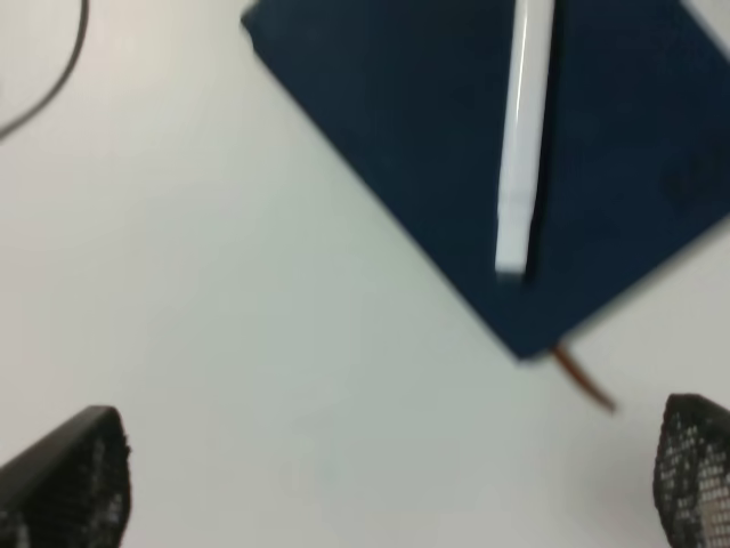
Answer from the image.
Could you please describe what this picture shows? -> A white, pen-like object rests on a dark blue, notebook-like item on a pale surface, with a thin dark cord at the upper left and dark textured gripper tips at the lower corners.
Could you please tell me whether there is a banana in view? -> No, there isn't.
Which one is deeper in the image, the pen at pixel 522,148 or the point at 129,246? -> The point at 129,246
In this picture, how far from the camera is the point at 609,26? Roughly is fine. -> Roughly 304 millimetres
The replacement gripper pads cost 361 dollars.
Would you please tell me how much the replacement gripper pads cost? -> 361 dollars
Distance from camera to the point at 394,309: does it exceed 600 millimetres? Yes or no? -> No
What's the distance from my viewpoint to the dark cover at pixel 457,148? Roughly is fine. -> Roughly 318 millimetres
